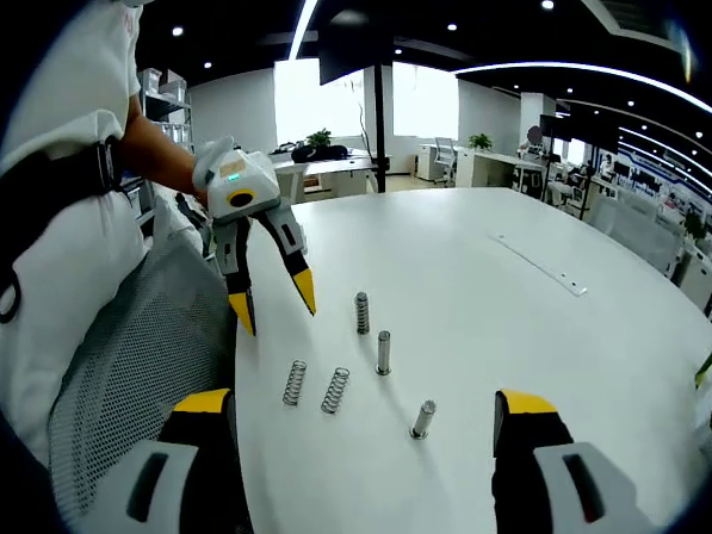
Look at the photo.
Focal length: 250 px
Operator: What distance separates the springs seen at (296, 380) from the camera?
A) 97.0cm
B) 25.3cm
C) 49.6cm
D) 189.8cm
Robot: B
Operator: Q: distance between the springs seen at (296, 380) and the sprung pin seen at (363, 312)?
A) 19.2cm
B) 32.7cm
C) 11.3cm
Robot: C
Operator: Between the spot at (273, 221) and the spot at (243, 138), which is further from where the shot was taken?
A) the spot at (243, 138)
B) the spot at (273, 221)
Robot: A
